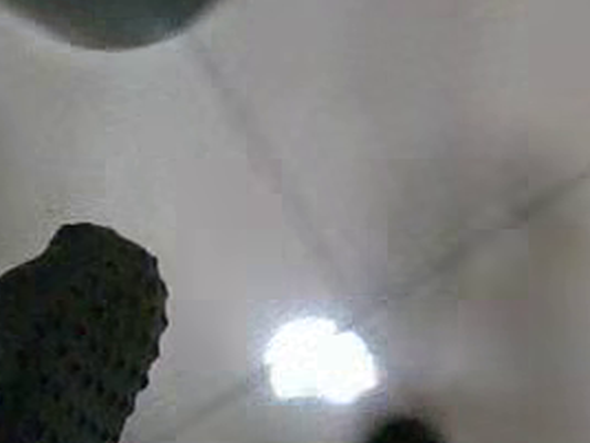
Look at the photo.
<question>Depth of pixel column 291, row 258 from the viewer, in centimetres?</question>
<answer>That's 64.2 cm.</answer>
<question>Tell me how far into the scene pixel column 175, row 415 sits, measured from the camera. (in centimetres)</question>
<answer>It's roughly 64.7 cm from the lens.</answer>
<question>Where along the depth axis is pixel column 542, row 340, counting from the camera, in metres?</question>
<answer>That's 0.630 m.</answer>
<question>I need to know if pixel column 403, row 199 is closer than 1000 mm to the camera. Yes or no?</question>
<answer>yes</answer>
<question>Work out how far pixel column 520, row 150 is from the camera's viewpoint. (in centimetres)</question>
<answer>Estimated at 63.7 cm.</answer>
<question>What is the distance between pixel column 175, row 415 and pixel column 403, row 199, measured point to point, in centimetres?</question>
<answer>Best guess: 22.6 cm.</answer>
